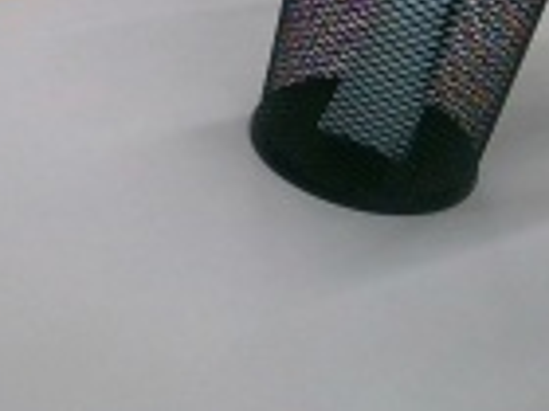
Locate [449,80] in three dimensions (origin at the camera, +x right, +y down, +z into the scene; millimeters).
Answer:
(51, -39, 272)

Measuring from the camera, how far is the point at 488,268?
28.4 cm

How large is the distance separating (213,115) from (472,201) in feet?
0.318

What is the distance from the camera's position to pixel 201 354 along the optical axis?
22.8cm

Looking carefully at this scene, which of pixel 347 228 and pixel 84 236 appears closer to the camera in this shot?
pixel 84 236

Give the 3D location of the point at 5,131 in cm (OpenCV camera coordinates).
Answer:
(-9.5, -2.6, 29.1)

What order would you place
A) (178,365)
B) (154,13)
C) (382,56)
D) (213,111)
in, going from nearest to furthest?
(178,365) → (382,56) → (213,111) → (154,13)

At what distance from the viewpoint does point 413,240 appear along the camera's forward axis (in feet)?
0.947

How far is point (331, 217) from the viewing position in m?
0.290

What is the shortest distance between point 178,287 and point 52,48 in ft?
0.490

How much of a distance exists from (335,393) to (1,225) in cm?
10.8

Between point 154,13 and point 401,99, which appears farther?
point 154,13

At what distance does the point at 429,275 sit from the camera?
0.903 ft

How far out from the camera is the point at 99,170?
28.4cm

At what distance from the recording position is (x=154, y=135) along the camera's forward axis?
308mm

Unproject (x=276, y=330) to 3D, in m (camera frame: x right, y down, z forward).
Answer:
(-0.001, 0.034, 0.241)

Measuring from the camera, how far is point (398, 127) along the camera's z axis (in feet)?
0.924

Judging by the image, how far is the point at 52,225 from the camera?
255 millimetres

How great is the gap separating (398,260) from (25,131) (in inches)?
5.25

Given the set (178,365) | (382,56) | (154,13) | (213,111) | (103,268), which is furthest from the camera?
(154,13)

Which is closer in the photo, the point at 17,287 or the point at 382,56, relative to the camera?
the point at 17,287

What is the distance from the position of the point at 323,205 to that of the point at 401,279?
0.039 m

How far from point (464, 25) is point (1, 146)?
0.501ft
